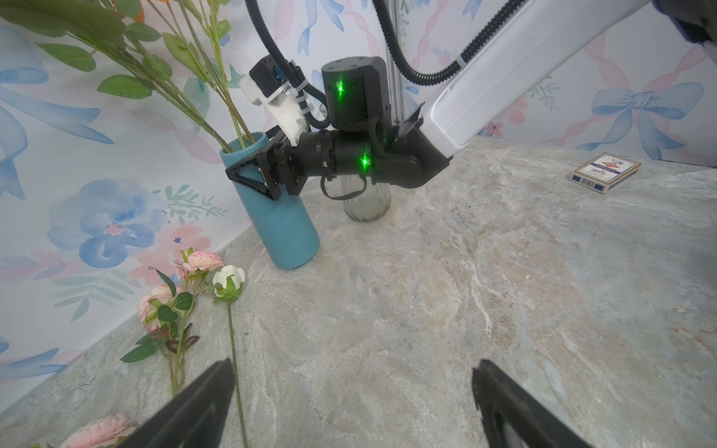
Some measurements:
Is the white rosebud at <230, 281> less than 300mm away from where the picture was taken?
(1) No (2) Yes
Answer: (1)
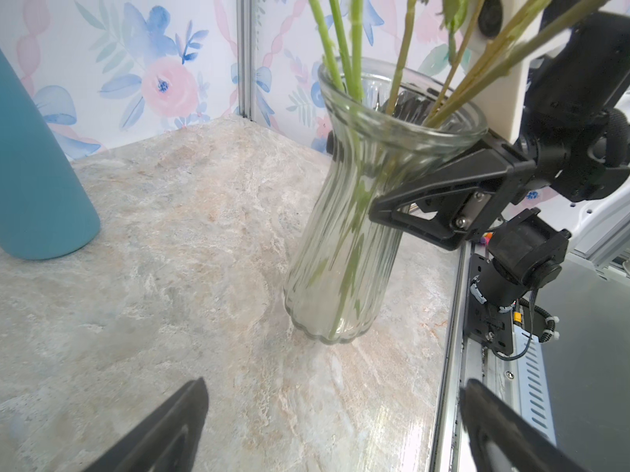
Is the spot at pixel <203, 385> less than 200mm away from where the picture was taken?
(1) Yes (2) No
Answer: (1)
